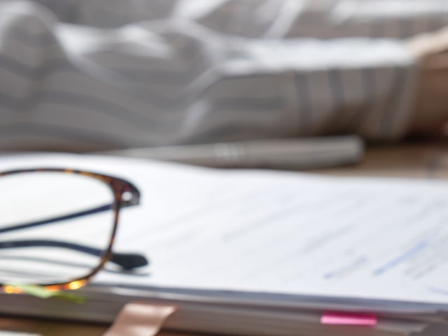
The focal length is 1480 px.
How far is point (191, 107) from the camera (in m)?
0.730
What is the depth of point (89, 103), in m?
0.713
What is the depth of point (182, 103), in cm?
73.4
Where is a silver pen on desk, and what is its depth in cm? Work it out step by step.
Pixel: (258, 153)
Edge pixels: (100, 153), (363, 151)
Size in the image = √((363 − 100)² + (153 − 151)²) = 263 px
Physical size ≈ 12.5 cm
Distance from the camera = focal length × physical size ÷ size in the image = 1480 × 12.5 ÷ 263 = 70.3 cm
